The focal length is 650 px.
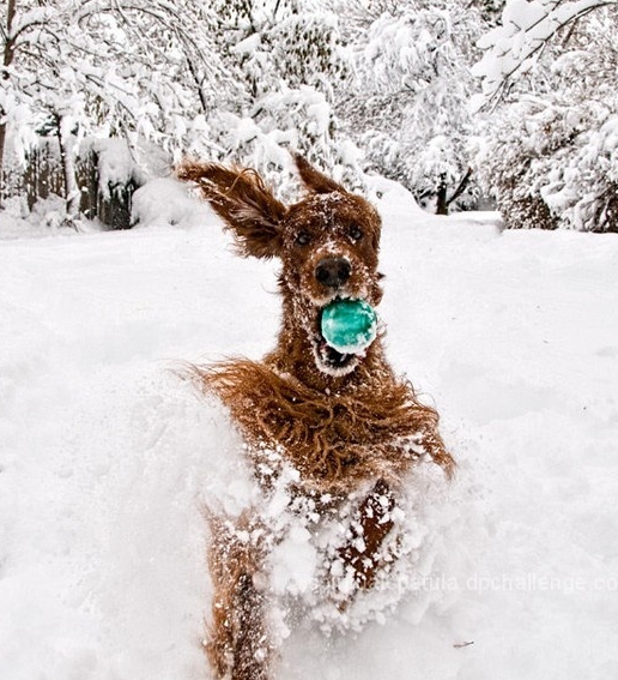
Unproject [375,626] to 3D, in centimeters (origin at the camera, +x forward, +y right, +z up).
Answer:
(230, 24, -102)

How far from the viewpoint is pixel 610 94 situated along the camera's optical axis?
10152mm

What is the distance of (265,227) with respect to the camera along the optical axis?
281 cm

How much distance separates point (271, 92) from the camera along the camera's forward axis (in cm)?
1175

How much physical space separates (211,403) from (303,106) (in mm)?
9207

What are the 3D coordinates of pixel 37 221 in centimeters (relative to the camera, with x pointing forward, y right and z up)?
(1205, -505, 221)

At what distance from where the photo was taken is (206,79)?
34.7ft

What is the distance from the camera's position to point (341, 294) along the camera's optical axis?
236 centimetres

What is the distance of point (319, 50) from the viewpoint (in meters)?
11.6

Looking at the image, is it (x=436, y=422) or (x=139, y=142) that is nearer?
(x=436, y=422)

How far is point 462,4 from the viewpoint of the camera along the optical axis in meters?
18.5

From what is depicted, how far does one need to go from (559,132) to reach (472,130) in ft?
28.4

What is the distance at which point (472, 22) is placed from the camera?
18.4 metres

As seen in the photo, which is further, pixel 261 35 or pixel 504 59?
pixel 261 35

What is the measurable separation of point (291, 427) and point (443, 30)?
18130 millimetres

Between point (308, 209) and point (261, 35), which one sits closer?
point (308, 209)

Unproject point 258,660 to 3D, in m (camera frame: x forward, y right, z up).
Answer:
(2.05, -0.16, -1.01)

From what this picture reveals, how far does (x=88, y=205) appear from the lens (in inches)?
479

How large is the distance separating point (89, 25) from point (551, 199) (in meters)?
7.35

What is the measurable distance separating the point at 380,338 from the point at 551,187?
7947 millimetres

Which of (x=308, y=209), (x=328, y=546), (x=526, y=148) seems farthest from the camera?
(x=526, y=148)

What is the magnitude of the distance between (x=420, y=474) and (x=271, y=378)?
70cm

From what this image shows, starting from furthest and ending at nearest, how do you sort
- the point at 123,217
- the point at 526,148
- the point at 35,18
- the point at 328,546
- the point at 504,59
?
the point at 123,217
the point at 526,148
the point at 35,18
the point at 504,59
the point at 328,546
